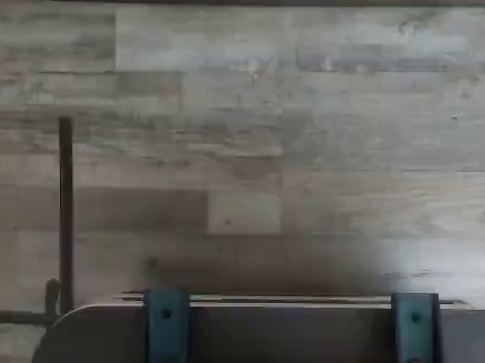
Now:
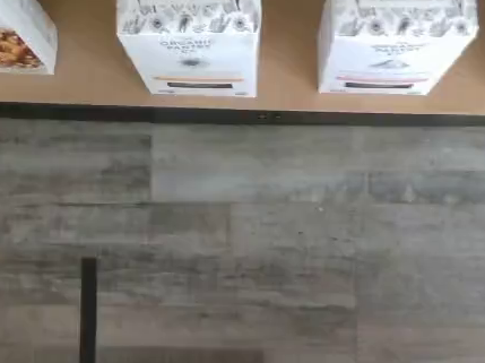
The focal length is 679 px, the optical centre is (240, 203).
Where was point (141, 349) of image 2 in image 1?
[110, 190]
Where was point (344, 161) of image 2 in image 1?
[275, 36]
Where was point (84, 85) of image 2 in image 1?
out of view
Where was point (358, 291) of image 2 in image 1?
[285, 143]
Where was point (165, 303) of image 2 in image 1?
[129, 153]
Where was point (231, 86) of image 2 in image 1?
out of view
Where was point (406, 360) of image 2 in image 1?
[320, 197]
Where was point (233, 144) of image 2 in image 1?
[183, 21]
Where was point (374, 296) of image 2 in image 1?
[297, 147]
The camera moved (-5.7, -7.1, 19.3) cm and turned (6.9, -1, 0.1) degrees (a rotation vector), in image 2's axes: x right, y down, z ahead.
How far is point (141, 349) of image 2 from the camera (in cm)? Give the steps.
Match in image 1: (110, 190)
Lens distortion: small
Corrected for the turn = (110, 190) rotated by (-6.9, 1, -0.1) degrees = (122, 272)
Parallax in y = 272 − 349 = -77 px
Pixels from centre = 272 − 203 = 69 px
Depth = (focal length × move down − pixels from centre × move ahead) ÷ parallax = (679 × (-7.1) − 69 × 19.3) ÷ (-77) = (-4820.9 − 1331.7) ÷ (-77) = -6152.6 ÷ (-77) = 79.9 cm
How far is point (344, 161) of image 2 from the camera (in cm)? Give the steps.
Match in image 1: (275, 36)
Lens distortion: small
Corrected for the turn = (275, 36) rotated by (-6.9, 1, -0.1) degrees = (286, 120)
Parallax in x = 286 − 344 = -58 px
Pixels from centre = 286 − 240 = 46 px
Depth = (focal length × move right − pixels from centre × move ahead) ÷ parallax = (679 × (-5.7) − 46 × 19.3) ÷ (-58) = (-3870.3 − 887.8) ÷ (-58) = -4758.1 ÷ (-58) = 82.0 cm
